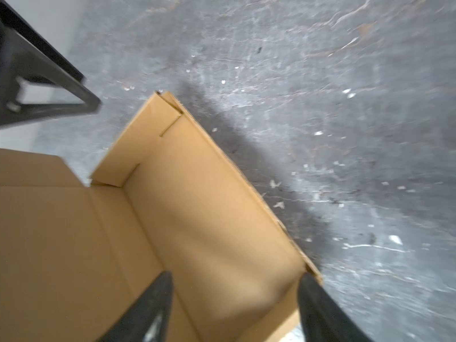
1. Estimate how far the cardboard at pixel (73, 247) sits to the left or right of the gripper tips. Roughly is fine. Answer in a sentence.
The lateral move that lines the hand up with the cardboard is 168 millimeters to the left.
